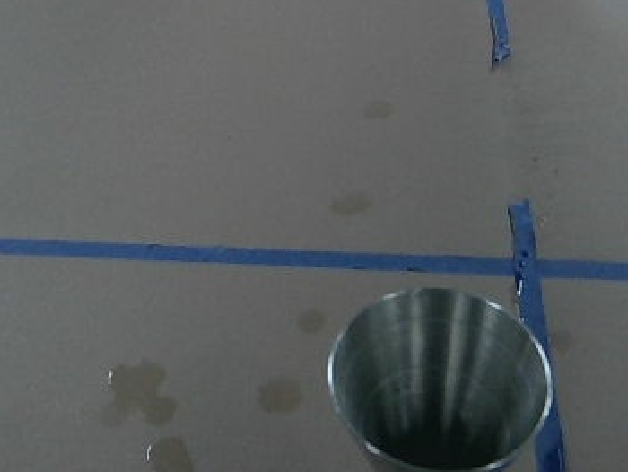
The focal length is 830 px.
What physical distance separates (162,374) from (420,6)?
0.981 feet

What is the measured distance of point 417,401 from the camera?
0.718 ft

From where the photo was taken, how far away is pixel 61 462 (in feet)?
1.010

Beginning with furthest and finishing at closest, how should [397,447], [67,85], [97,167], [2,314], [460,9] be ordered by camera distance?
[460,9]
[67,85]
[97,167]
[2,314]
[397,447]

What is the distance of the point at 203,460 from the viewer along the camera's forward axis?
0.999ft

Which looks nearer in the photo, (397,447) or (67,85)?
(397,447)

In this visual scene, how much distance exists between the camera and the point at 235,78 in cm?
47.3

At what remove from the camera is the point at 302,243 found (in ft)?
1.242

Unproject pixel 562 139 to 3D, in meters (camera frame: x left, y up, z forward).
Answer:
(-0.124, 0.049, 0.420)

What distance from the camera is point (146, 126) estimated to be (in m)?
0.447

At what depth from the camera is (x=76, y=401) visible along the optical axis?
32.5 centimetres

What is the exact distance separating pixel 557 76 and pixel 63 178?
10.60 inches

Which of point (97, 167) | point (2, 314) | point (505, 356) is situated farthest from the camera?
point (97, 167)

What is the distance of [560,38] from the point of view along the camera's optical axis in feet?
1.581

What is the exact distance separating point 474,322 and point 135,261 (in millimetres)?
210

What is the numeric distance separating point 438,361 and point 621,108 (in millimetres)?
274

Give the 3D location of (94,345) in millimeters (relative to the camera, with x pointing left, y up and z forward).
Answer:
(90, -45, 344)

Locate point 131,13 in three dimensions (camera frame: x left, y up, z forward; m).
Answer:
(0.119, 0.145, 0.532)

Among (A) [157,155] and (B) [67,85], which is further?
(B) [67,85]

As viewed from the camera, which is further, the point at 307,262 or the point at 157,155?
the point at 157,155

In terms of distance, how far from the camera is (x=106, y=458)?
307 mm

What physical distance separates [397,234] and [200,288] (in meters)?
0.092

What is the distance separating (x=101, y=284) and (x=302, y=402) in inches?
4.32
